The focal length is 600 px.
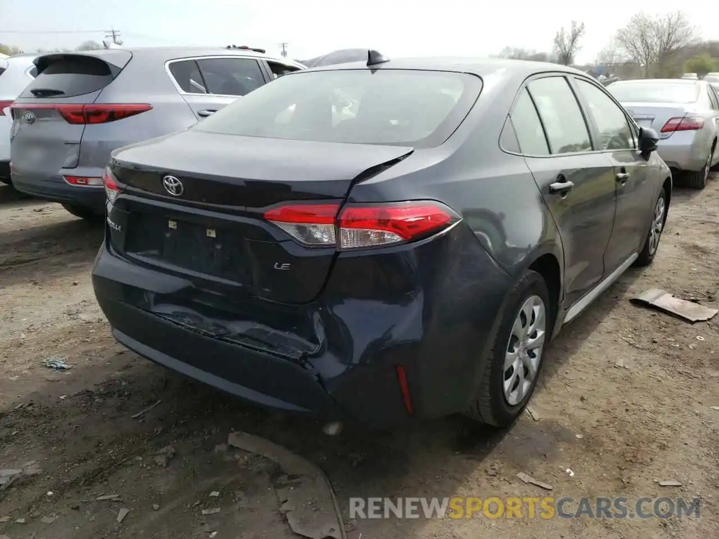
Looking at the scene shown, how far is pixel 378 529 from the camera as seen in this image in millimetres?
2137

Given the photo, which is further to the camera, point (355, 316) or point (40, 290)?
point (40, 290)

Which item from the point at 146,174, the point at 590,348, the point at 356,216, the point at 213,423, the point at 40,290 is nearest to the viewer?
the point at 356,216

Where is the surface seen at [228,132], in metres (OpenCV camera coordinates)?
(-0.60, -0.62, 2.70)

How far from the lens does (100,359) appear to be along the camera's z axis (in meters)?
3.28

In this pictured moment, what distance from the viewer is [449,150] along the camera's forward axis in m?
2.21

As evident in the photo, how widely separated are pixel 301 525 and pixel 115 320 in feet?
3.89

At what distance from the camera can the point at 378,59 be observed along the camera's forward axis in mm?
3053

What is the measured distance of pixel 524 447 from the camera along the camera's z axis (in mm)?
2602

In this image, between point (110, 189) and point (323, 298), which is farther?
point (110, 189)

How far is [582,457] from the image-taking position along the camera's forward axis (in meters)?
2.55

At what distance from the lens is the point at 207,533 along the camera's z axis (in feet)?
6.84

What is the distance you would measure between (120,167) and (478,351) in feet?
5.22

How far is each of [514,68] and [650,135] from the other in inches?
62.3

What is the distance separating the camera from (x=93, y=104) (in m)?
4.67

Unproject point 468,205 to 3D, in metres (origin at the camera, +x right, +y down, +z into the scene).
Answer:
(0.39, -0.23, 2.13)

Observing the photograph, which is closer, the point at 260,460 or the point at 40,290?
the point at 260,460

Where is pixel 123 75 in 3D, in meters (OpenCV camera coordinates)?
(-1.92, -1.59, 4.87)

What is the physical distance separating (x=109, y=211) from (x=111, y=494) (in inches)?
45.6

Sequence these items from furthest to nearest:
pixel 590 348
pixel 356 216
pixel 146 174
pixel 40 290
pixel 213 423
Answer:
pixel 40 290 → pixel 590 348 → pixel 213 423 → pixel 146 174 → pixel 356 216

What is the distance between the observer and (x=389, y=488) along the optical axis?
7.66 feet

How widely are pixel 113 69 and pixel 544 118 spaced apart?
3.63 meters

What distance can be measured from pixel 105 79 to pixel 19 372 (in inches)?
106
